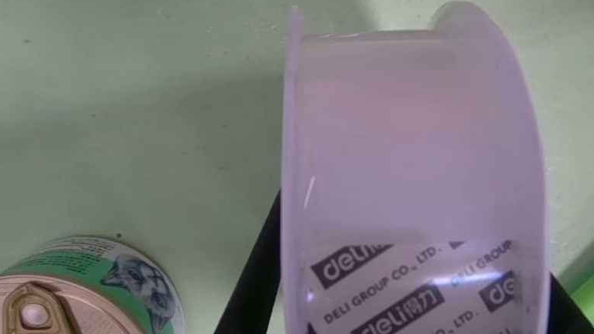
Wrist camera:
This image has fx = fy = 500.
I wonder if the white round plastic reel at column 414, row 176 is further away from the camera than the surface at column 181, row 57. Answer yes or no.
No.
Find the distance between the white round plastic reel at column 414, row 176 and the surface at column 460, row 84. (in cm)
Around 1.8 centimetres, point to point.
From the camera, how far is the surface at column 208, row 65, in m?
It's 0.155 metres away.
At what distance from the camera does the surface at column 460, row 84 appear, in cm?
It's about 7.4 centimetres away.
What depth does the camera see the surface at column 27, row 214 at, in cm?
16.8 centimetres.
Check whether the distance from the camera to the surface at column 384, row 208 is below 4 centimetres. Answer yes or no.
No.
